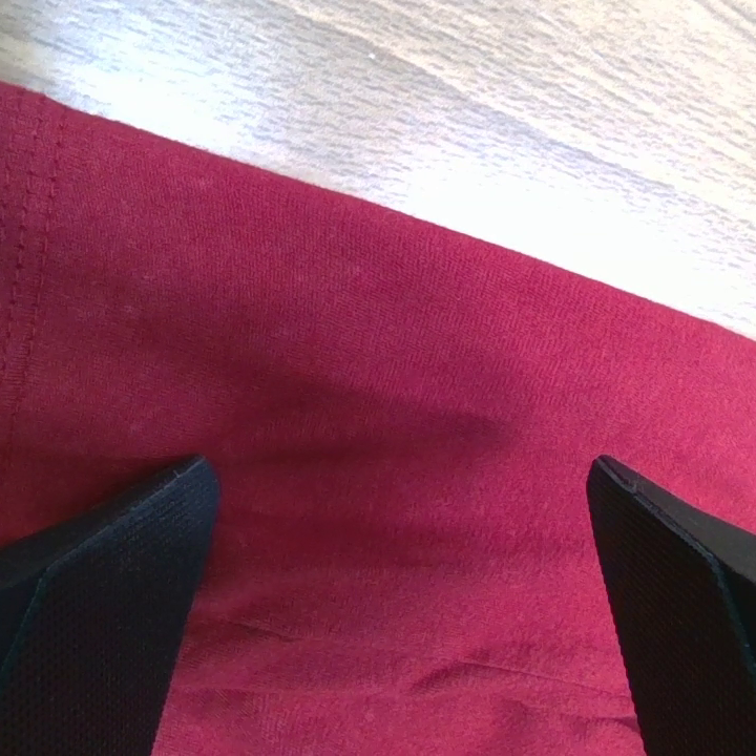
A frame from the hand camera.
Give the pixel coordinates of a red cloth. (383, 348)
